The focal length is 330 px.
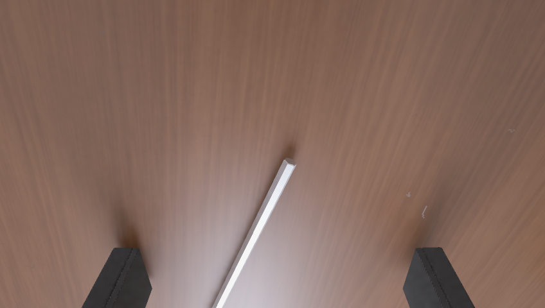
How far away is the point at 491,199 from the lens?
3.87 inches

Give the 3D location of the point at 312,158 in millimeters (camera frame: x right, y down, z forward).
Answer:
(11, 1, 90)

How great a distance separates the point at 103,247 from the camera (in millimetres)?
105

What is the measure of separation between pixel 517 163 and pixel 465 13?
1.87 inches

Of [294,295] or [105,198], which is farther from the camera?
[294,295]

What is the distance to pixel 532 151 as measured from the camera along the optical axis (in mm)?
90

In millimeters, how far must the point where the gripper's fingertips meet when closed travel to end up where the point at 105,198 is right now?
57

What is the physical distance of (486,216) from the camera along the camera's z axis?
102 millimetres

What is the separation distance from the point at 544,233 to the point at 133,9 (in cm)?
13.6

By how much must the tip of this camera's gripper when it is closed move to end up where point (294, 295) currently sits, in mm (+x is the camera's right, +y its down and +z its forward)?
(7, 14, 12)

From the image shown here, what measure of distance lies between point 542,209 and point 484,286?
0.037 m

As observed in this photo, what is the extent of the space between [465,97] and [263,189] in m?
0.057

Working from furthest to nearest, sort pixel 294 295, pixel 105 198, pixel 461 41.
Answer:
1. pixel 294 295
2. pixel 105 198
3. pixel 461 41

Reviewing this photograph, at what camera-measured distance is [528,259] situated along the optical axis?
0.370 ft

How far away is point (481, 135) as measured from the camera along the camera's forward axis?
8.7 cm

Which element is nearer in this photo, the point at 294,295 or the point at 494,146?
the point at 494,146

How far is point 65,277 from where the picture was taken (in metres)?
0.112

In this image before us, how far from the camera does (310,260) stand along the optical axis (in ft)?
0.363

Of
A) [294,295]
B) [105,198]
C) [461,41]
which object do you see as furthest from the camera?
[294,295]

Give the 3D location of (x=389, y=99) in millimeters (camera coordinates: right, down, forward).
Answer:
(29, -14, 81)

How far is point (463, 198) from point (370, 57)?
0.179 ft

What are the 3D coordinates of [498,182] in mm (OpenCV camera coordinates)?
(66, 8, 95)

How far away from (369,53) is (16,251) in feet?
0.399

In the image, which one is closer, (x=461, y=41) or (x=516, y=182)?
(x=461, y=41)

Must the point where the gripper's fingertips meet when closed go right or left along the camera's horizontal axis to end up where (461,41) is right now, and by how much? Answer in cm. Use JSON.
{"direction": "right", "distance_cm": 4.1}
